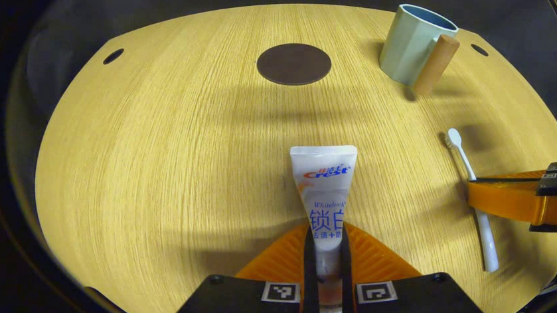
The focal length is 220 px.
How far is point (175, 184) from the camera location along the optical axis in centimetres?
19.4

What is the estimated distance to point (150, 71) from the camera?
28.3 centimetres

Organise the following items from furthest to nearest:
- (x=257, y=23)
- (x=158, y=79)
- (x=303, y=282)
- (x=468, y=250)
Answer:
(x=257, y=23), (x=158, y=79), (x=468, y=250), (x=303, y=282)

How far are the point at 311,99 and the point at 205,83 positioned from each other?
0.142m

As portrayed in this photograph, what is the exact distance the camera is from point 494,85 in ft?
0.758

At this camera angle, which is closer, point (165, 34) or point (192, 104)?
point (192, 104)

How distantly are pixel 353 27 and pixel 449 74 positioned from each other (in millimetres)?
205

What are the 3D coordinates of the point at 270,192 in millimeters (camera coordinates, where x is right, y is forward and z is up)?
(-8, 185, -36)

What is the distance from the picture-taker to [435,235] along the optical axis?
5.84 inches

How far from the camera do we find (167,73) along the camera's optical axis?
0.274m

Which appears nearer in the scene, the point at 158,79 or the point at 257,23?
the point at 158,79

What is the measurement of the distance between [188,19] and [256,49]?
0.867 ft

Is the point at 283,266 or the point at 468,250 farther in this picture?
the point at 468,250

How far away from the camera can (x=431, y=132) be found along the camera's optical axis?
198 mm

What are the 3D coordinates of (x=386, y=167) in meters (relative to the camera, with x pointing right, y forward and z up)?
(0.102, 0.186, -0.014)

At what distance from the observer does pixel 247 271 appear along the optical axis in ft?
0.324

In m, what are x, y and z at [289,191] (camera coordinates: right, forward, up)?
(0.009, 0.184, -0.035)

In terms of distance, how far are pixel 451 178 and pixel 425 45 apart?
0.180 m

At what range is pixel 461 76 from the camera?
0.242 metres

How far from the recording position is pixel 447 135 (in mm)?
181

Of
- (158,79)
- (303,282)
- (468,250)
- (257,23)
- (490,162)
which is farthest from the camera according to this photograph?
(257,23)

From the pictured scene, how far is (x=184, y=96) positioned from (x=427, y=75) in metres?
0.293

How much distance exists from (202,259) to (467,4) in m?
0.786
